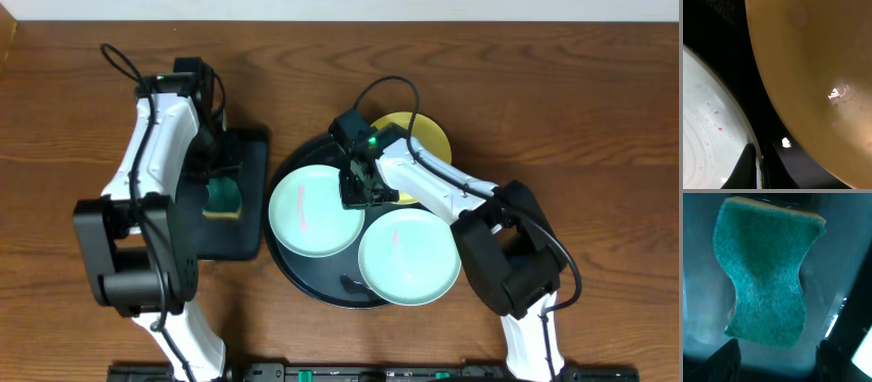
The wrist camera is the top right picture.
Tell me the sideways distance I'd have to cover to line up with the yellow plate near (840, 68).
right by 3.9 cm
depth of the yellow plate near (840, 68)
7.6 cm
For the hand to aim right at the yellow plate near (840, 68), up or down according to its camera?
up
